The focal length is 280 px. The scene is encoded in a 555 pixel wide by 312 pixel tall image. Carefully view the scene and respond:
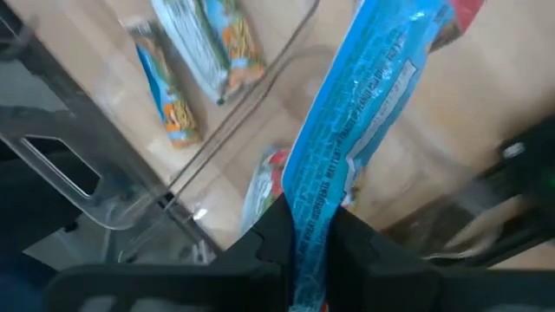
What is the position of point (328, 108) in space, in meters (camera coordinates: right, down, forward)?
(0.014, -0.012, 0.075)

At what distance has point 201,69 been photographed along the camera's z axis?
0.889ft

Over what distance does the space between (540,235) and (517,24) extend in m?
0.178

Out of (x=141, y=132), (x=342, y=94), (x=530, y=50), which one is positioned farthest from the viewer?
(x=141, y=132)

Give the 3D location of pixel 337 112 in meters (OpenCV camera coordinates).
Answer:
(0.016, -0.011, 0.074)

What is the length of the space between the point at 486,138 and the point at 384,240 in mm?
251

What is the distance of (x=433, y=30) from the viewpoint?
7.2 cm

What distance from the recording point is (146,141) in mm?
336

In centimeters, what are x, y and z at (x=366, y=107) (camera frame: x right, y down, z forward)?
(2.3, -1.2, 7.3)

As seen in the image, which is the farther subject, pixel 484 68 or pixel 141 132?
pixel 141 132

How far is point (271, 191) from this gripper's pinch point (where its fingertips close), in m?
0.179

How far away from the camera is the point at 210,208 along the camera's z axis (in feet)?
1.109

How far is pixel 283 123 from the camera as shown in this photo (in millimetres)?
290

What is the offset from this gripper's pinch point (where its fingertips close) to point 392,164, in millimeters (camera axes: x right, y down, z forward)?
(100, -10, 158)

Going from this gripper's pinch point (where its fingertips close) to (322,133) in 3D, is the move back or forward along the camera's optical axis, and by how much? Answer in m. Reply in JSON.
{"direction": "back", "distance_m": 0.034}

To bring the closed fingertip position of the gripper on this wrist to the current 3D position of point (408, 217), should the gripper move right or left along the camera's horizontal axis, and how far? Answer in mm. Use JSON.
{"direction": "right", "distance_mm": 119}

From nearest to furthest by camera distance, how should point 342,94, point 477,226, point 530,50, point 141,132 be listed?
point 342,94 → point 530,50 → point 477,226 → point 141,132

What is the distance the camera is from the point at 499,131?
247 mm

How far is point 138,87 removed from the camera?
0.318 metres

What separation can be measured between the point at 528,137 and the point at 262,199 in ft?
0.804

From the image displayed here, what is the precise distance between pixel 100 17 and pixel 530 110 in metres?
0.439

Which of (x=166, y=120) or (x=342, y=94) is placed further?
(x=166, y=120)

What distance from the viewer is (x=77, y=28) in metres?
0.321

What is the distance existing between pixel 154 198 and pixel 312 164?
0.302m

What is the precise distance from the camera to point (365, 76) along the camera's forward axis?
0.072 metres

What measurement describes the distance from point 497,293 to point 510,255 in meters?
0.292

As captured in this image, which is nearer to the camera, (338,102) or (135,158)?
(338,102)
